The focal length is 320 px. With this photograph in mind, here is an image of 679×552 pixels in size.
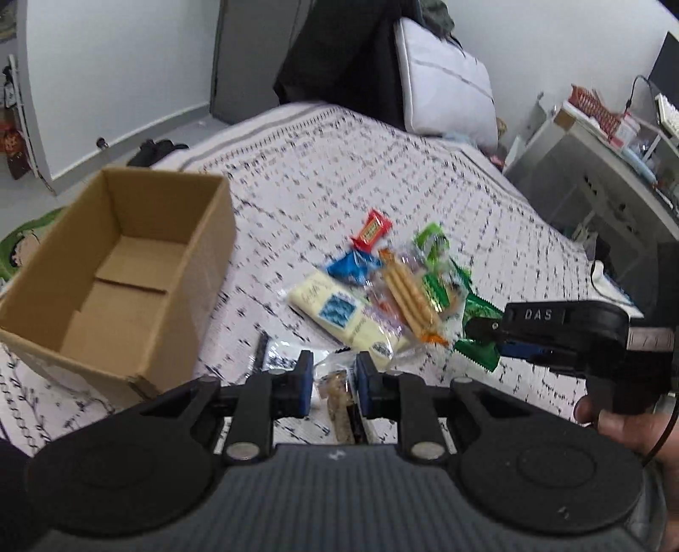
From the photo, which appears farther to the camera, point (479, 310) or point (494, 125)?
point (494, 125)

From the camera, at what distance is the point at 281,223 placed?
0.369 m

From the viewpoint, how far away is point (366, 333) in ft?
0.888

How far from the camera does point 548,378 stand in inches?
11.98

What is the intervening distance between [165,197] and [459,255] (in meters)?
0.362

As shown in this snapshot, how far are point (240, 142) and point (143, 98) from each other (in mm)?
1042

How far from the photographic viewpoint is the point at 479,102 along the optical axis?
0.643 metres

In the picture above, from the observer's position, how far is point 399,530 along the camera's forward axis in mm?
38

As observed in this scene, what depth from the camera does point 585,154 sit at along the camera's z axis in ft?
2.271

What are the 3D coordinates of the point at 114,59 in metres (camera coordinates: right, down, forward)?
(-0.851, -0.857, 0.747)

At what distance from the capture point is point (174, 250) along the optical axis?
1.015 feet

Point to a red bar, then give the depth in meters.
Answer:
(372, 229), 0.376 meters

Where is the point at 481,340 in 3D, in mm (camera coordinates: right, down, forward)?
(112, 44, 224)

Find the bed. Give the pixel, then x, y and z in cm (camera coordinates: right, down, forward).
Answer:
(381, 170), at (7.3, -18.1, 48.1)

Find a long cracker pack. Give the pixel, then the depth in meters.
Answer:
[409,293], 0.290 meters

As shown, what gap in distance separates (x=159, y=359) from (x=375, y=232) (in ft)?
0.941

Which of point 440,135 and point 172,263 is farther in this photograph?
point 440,135

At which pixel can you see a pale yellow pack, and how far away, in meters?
(339, 315), 0.282 meters

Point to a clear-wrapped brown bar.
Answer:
(338,393)

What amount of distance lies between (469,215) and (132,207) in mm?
475

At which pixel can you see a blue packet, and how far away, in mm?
(352,265), 324 mm

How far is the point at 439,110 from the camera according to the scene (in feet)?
1.869
